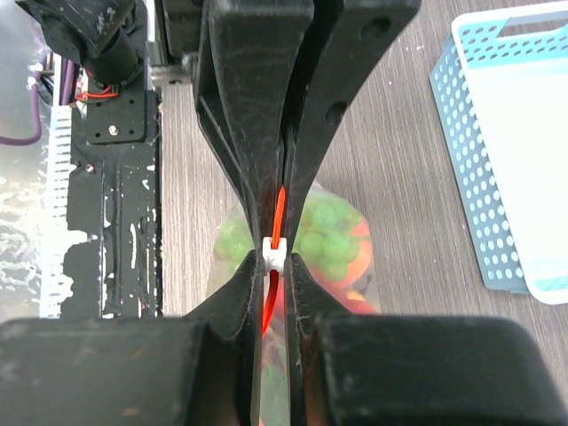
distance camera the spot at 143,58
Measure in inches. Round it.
Maybe 17 inches.
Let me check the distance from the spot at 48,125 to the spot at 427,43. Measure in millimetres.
About 489 millimetres apart.
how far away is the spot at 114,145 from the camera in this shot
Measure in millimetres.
415 millimetres.
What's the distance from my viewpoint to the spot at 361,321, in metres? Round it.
The spot at 361,321 sits about 0.03 metres away.
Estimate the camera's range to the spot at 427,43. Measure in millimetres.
The depth is 448 millimetres.
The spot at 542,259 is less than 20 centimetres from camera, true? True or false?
False.
